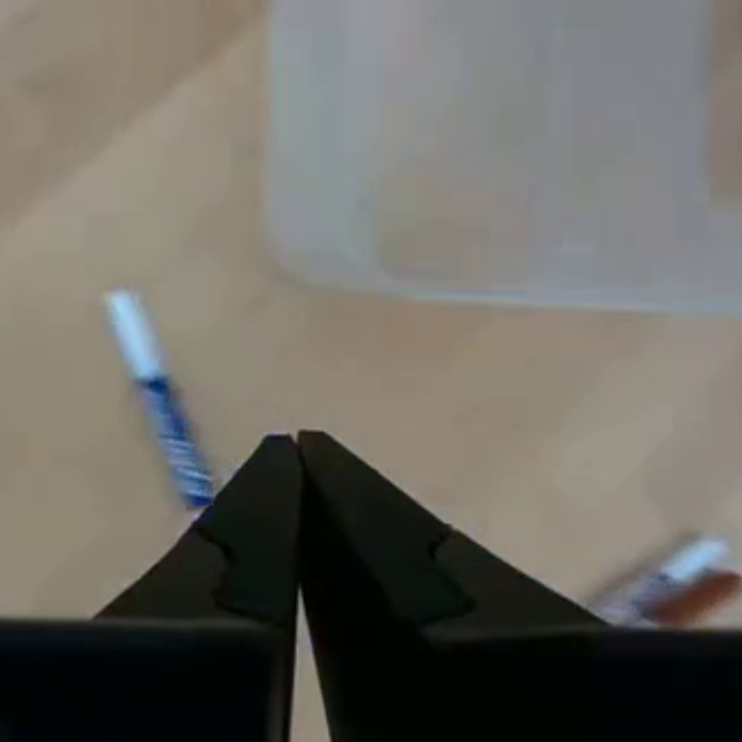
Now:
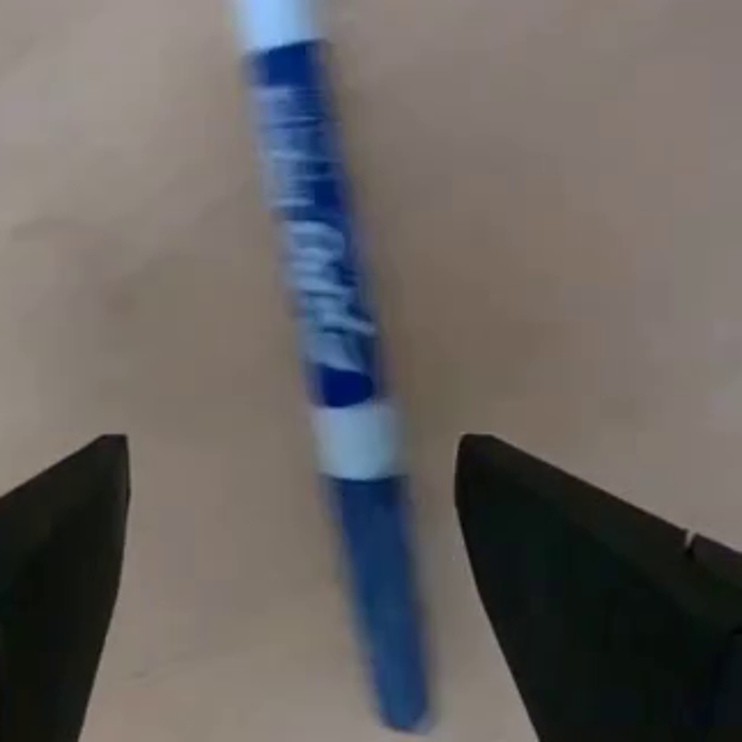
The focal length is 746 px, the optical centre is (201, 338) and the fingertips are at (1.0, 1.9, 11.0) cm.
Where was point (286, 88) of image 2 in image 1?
[158, 394]
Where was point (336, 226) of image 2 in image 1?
[185, 440]
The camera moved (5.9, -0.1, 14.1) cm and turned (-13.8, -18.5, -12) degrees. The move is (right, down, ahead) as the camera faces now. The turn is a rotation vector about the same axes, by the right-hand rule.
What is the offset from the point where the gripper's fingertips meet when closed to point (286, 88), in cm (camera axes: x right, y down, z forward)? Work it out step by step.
In image 1: (158, 394)
Lens distortion: small
Corrected for the turn = (158, 394) rotated by (13.8, 18.5, 12) degrees = (412, 227)
Shift in y = 227 - 88 = 139 px
Pixels from centre = 227 - 338 = -111 px
Depth = (focal length * move down - pixels from centre * move ahead) / shift = (746 * (-0.1) - (-111) * 14.1) / 139 = (-74.6 - (-1565.1)) / 139 = 1490.5 / 139 = 10.7 cm
Right of the camera = (x - centre x) * depth / focal length = (286 - 201) * 10.7 / 746 = 1.2 cm
Down from the camera = (y - centre y) * depth / focal length = (88 - 338) * 10.7 / 746 = -3.6 cm
Offset = (right, down, depth) - fingertips = (1.2, -3.6, 10.7) - (1.0, 1.9, 11.0) = (0.2, -5.5, -0.3) cm
Between the fingers? no
